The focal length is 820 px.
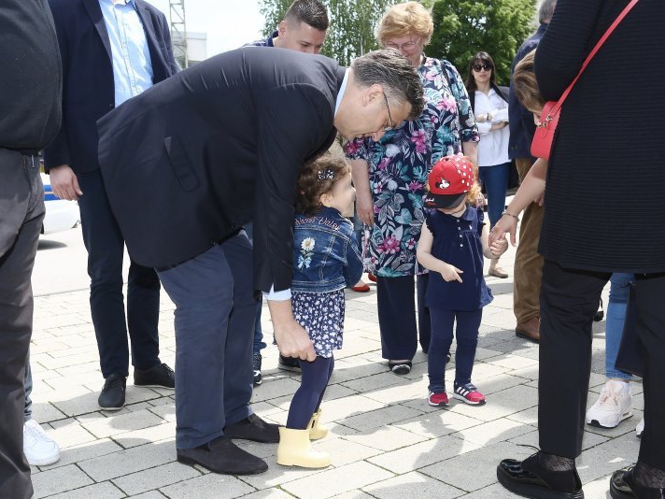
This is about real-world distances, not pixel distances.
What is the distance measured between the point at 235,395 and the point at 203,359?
1.57 ft

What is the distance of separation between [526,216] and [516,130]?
579 millimetres

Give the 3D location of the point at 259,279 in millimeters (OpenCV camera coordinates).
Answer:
(-259, 107, 2901)

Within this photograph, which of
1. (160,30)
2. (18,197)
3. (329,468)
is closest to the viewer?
(18,197)

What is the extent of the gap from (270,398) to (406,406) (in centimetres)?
72

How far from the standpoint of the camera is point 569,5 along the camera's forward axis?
2.59 meters

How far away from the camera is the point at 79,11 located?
4.04 m

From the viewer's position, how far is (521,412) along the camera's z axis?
3958mm

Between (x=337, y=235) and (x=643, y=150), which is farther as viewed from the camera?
(x=337, y=235)

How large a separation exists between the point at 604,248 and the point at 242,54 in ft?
4.77

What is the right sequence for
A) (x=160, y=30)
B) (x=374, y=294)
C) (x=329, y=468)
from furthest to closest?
(x=374, y=294) → (x=160, y=30) → (x=329, y=468)

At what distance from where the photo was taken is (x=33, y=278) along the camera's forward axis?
8956 millimetres

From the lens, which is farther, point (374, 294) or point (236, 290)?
point (374, 294)

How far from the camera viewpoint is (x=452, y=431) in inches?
147

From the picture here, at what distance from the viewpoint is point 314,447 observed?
3569 millimetres

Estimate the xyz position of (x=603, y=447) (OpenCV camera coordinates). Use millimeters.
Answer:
(1148, 836, 3464)

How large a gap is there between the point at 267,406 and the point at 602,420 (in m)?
1.62

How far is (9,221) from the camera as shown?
2.46 metres

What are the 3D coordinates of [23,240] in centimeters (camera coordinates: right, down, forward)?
(-101, -3, 268)

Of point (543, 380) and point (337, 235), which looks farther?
point (337, 235)

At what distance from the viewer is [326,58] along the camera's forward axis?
301 centimetres

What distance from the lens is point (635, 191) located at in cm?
263

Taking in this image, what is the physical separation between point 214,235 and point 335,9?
48.5 m
